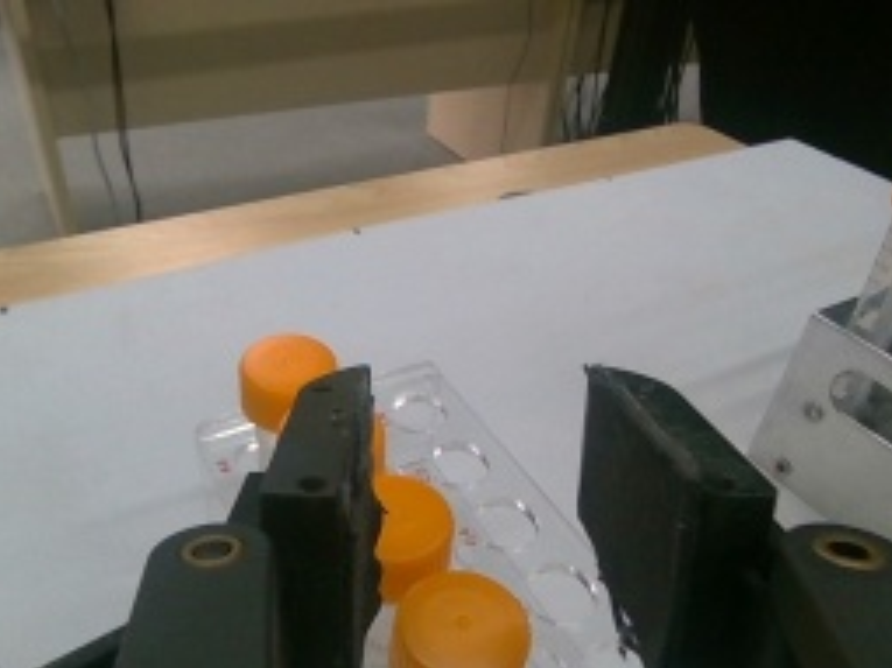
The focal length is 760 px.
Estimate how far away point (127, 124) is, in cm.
145.7
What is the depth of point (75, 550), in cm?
27.0
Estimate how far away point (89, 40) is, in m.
1.33
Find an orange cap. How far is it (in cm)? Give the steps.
Position in the image: (459, 634)
Edges: (392, 629), (524, 665)
Size in the image = √((524 − 392)² + (665 − 629)²) = 137 px
True size ≈ 1.7 cm
Distance from the camera = focal length × true size / size in the image = 760 × 1.7 / 137 = 9.4 cm
